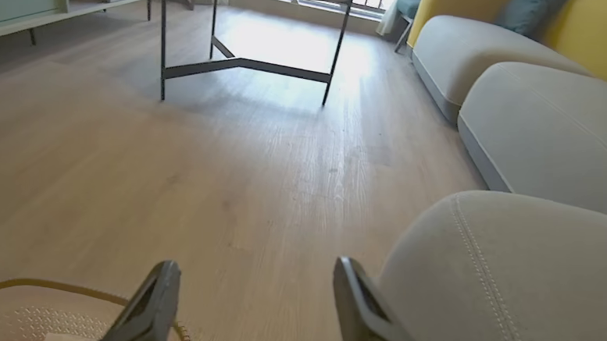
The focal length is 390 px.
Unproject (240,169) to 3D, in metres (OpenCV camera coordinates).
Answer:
(-0.183, -0.002, 1.117)

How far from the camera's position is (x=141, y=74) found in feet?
5.416

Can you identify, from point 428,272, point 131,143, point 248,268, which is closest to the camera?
point 428,272

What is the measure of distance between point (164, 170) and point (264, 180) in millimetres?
280

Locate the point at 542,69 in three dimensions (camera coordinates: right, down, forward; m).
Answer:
(0.781, -0.330, 1.404)

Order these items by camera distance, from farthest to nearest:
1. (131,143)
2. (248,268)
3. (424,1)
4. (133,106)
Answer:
(424,1), (133,106), (131,143), (248,268)

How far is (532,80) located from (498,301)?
111.5 cm

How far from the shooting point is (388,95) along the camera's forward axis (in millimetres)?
2024

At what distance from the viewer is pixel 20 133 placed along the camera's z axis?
3.465 ft

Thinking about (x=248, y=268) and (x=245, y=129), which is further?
(x=245, y=129)

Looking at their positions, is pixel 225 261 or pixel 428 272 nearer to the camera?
pixel 428 272

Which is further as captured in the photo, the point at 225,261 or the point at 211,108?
the point at 211,108

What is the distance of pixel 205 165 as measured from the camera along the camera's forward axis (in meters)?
1.103

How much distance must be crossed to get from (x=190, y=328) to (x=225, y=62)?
123.3 centimetres

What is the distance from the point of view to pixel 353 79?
2145mm

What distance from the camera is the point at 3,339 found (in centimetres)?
44.5

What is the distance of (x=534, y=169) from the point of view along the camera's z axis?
3.365ft

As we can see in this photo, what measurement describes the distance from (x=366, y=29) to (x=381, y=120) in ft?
6.820

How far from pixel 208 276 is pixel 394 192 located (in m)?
0.649

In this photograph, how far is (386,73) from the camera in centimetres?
238.2

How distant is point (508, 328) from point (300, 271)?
1.724 ft

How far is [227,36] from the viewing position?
8.122ft

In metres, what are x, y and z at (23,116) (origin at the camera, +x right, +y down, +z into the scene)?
(-0.888, -0.177, 1.140)
